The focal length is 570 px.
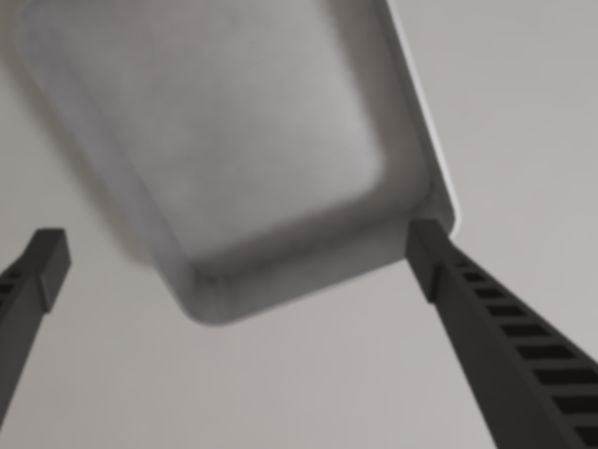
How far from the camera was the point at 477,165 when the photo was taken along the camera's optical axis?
32.7 centimetres

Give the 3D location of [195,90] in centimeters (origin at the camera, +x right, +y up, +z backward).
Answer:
(-5.4, 6.9, -28.8)

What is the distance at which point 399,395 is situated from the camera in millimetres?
414

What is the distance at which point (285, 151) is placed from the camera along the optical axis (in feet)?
1.016

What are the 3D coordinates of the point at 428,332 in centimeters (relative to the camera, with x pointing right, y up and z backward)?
(8.4, -7.0, -38.7)

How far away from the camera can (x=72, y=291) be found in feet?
1.145

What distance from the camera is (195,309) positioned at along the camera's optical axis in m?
0.314

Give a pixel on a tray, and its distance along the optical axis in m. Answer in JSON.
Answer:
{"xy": [247, 93], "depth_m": 0.292}

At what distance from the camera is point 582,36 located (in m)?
0.296

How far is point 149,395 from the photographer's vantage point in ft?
1.308

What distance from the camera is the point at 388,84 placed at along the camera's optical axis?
0.296 metres
